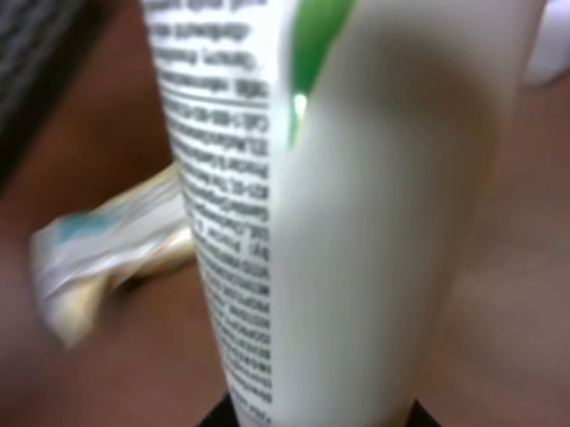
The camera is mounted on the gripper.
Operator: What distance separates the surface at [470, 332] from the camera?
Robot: 255 millimeters
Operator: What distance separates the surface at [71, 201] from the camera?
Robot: 454 millimeters
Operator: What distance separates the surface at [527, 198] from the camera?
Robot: 266 millimeters
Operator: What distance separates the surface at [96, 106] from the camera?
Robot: 490 millimeters
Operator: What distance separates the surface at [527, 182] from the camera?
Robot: 269 millimeters
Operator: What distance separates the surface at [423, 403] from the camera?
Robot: 255 millimeters
